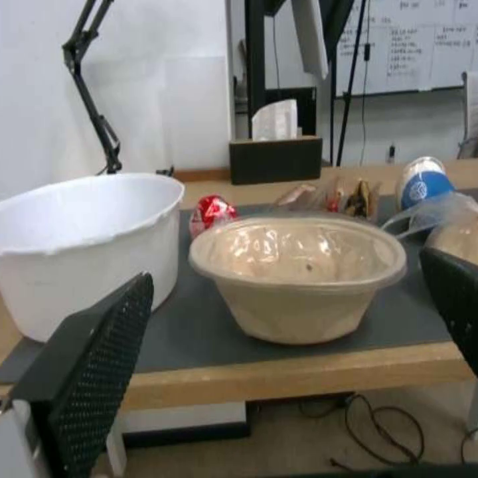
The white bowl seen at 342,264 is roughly 15.8 cm across.
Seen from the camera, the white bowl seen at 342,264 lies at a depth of 35.8 cm.
